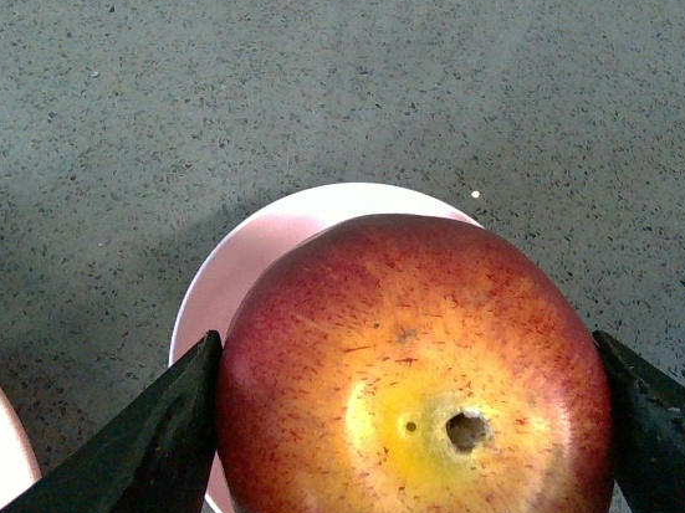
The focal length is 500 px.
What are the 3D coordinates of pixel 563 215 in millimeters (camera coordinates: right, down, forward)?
(107, -20, 236)

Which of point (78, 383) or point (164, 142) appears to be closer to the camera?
point (78, 383)

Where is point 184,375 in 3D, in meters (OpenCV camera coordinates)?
(-0.026, 0.020, 0.084)

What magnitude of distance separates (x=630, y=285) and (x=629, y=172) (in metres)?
0.067

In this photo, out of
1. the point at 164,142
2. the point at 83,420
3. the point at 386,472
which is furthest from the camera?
the point at 164,142

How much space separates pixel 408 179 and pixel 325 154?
4.1cm

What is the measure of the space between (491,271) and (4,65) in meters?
0.257

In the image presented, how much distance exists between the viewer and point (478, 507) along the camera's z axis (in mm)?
69

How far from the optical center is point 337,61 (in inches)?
10.30

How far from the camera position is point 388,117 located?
24.9 cm

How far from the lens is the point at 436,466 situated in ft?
0.230

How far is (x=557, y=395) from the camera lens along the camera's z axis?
7.3 centimetres

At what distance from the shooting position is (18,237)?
0.198 meters

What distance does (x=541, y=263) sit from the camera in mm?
223

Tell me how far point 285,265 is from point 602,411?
57 mm

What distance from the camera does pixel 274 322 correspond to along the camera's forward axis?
8.0 centimetres

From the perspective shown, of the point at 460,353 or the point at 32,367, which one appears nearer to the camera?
the point at 460,353

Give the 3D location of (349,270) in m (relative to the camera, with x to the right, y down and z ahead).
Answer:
(0.001, 0.002, 0.080)

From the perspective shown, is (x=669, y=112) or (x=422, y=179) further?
(x=669, y=112)

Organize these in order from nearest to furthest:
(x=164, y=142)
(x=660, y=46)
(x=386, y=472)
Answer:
(x=386, y=472) → (x=164, y=142) → (x=660, y=46)

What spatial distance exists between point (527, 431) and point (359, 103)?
8.18 inches

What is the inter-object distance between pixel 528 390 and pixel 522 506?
16 mm

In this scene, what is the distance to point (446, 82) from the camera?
265mm
